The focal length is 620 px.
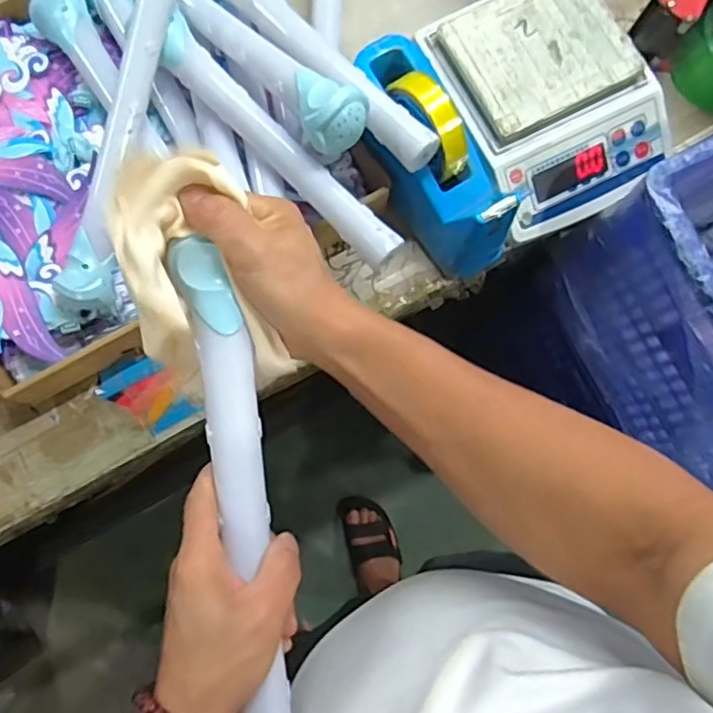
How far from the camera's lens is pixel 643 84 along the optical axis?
0.581 m

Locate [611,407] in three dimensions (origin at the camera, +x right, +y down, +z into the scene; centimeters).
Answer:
(29.6, 6.0, 75.8)

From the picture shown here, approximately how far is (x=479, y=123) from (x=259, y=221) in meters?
0.310

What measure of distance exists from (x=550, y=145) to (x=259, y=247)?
1.141 ft

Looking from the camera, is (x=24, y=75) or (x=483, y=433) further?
(x=24, y=75)

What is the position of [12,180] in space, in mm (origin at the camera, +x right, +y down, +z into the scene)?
(-315, -161, 547)

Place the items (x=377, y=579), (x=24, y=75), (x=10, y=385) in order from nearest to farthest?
1. (x=10, y=385)
2. (x=24, y=75)
3. (x=377, y=579)

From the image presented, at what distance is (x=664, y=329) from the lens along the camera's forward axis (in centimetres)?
61.0

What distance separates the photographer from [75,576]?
1.208 meters

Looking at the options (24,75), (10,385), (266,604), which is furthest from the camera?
(24,75)

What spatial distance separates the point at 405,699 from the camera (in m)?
0.323

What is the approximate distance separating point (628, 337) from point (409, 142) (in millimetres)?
333

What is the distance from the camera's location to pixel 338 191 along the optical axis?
1.660 feet

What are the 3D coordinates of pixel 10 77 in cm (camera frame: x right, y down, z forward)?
(-32.9, -26.5, 56.8)

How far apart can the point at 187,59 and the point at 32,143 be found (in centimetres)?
16.9

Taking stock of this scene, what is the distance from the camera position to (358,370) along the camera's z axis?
1.149 feet

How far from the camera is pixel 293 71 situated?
0.494 meters

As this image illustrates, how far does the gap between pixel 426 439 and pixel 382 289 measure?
0.273 m

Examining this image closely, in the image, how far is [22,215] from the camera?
54.8 cm

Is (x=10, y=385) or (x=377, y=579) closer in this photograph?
(x=10, y=385)

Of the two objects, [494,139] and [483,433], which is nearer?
[483,433]

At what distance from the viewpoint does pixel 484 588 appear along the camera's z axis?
0.392 metres

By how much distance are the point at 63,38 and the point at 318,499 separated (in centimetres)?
93.1
